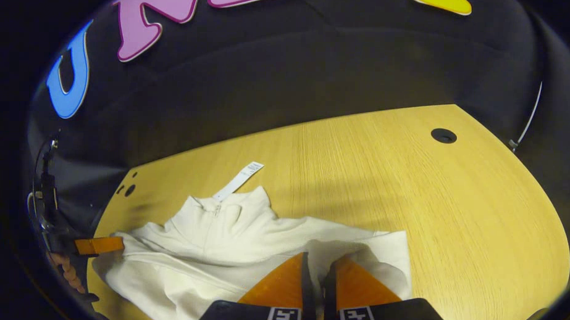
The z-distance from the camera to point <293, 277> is 0.10 m.
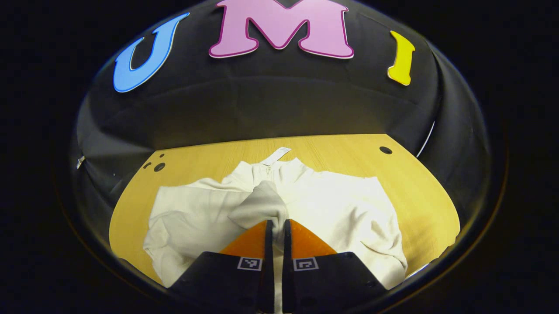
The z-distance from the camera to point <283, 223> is 0.13 m.
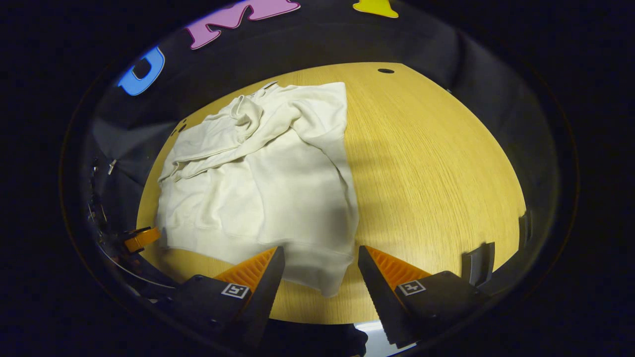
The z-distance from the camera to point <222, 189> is 0.23 m.
